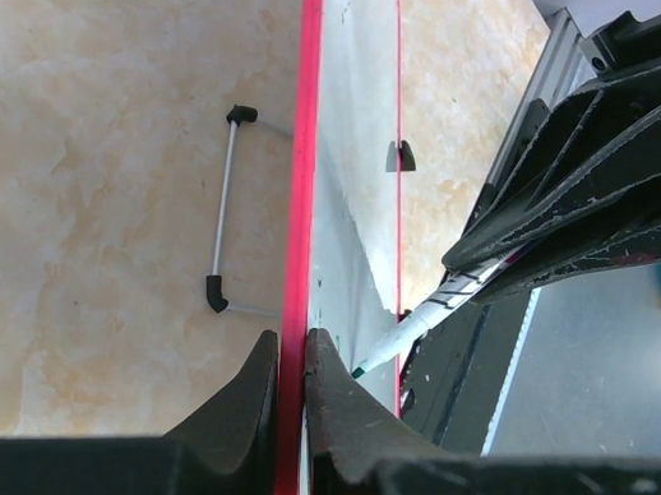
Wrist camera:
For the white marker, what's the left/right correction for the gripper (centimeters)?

Right: 6.3 cm.

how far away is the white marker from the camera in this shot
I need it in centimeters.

20.1 cm.

